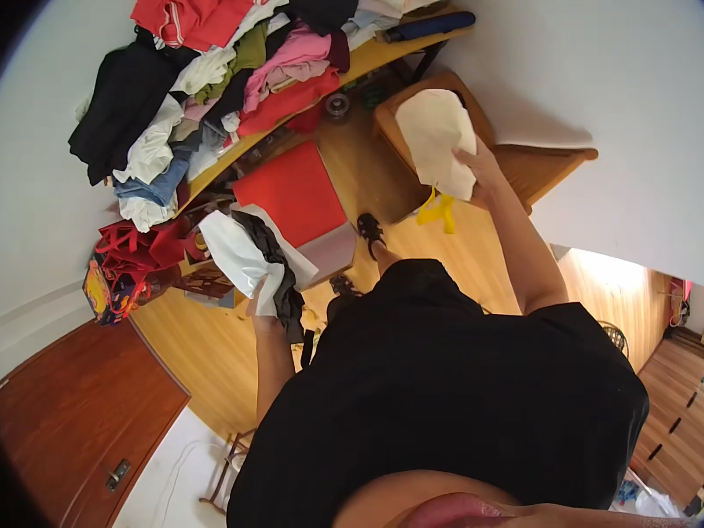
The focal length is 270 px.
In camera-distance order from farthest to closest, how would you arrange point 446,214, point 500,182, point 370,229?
point 370,229 > point 446,214 > point 500,182

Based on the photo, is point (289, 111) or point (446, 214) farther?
point (289, 111)

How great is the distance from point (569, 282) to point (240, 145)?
216.4 centimetres

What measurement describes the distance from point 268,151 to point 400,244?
2.866 ft

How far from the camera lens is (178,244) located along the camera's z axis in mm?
1078

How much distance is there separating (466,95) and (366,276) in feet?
3.360

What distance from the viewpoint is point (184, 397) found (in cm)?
162.2

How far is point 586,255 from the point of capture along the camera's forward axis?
1462 millimetres

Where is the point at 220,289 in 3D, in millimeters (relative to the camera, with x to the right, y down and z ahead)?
(-651, 123, 1226)

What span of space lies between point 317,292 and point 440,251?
2.409 feet

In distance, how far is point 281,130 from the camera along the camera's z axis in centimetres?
129.3

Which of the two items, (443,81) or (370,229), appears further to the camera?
(370,229)

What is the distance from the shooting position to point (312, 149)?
1021 mm

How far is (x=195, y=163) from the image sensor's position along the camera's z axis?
2.143ft

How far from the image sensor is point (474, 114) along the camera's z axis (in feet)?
3.033

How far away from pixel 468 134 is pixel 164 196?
2.450 feet

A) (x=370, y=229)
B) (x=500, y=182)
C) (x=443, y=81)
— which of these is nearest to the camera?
(x=500, y=182)

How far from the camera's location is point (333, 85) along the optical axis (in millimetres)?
624

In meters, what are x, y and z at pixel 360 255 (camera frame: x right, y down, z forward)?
(0.046, -0.043, 1.434)

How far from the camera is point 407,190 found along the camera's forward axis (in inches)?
54.97

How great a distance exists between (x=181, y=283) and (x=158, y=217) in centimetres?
66.5

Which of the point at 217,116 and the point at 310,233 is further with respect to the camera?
the point at 310,233

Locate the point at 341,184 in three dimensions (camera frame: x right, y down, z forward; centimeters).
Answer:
(-6.0, -43.7, 145.9)
